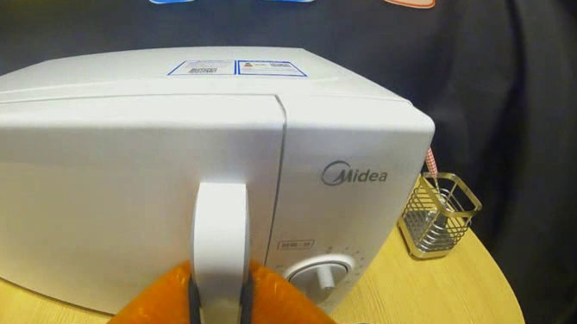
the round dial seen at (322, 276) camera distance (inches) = 5.7
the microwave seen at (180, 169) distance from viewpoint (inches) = 3.9
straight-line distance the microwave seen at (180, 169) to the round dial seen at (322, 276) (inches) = 4.0
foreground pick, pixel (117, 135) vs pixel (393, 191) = pixel (117, 135)
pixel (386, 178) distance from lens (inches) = 4.7
